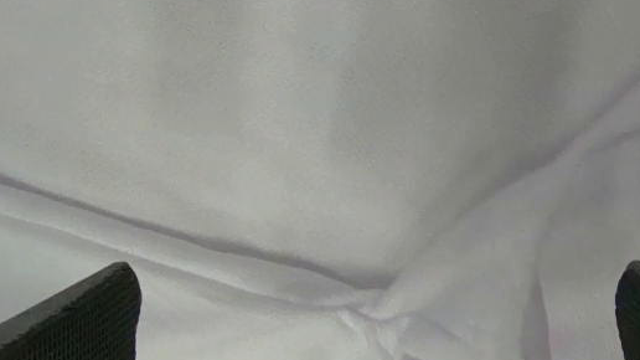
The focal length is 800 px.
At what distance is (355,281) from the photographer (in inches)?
8.33

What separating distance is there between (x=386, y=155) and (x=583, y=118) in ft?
0.156

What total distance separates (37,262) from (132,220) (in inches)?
1.69

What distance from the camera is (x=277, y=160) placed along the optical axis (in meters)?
0.206

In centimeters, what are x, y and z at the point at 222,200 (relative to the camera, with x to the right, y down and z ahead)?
(-2.5, 0.5, 21.7)

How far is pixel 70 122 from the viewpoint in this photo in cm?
22.6

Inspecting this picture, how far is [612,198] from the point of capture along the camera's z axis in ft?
0.574

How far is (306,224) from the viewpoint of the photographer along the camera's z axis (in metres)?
0.210

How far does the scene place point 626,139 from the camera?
16.8 cm

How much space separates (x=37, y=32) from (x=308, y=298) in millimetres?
101

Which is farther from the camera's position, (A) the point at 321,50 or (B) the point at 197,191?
(B) the point at 197,191

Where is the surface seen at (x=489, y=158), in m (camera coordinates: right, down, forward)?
(0.039, -0.005, 0.183)

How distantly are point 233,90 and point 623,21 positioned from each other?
0.094 meters

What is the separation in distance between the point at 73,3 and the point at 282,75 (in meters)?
0.059

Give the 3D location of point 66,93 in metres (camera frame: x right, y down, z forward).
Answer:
(-0.068, -0.023, 0.223)

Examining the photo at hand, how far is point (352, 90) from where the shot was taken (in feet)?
0.620

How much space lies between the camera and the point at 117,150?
8.82 inches

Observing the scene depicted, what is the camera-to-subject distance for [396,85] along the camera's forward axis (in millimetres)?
184
